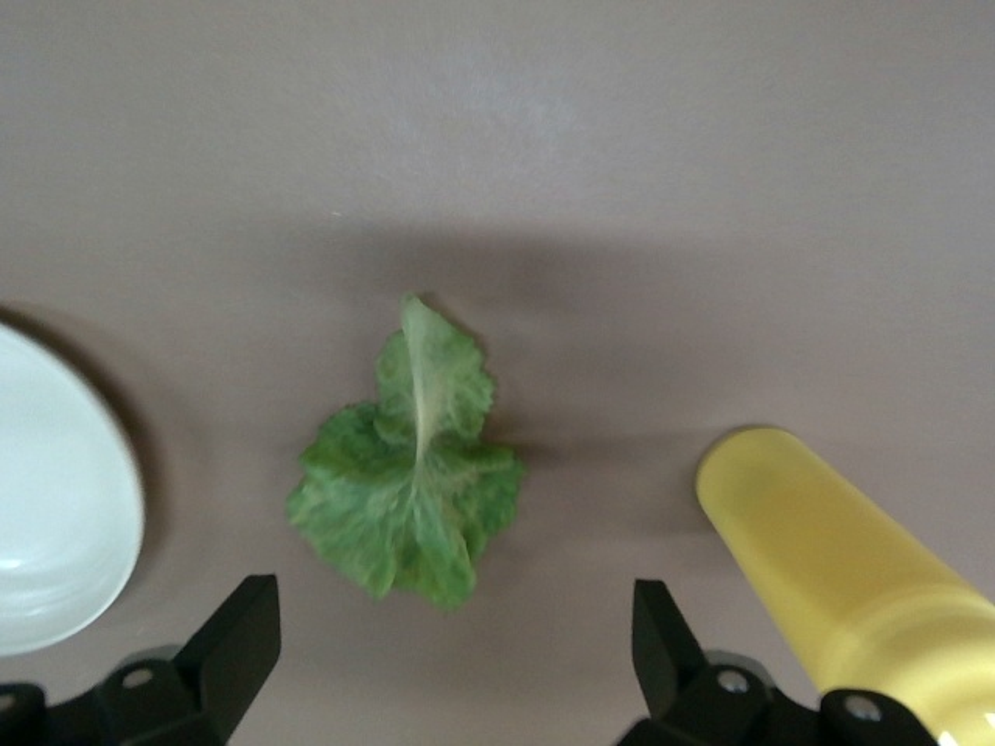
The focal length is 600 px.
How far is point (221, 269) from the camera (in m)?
0.296
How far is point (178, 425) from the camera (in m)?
0.319
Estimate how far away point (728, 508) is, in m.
0.290
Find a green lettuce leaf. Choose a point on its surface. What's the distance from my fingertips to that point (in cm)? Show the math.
Where the fingertips would meet: pixel (461, 594), depth ≈ 16.4 cm
Green lettuce leaf: pixel (401, 496), depth ≈ 31.4 cm
Forward = object depth - fingertip depth = 31.4 - 16.4 = 15.0 cm
Right of the fingertips ≈ -4.1 cm
Down from the fingertips ≈ 0.3 cm
Total distance = √(forward² + right² + down²) = √(15.0² + (-4.1)² + 0.3²) = 15.6 cm
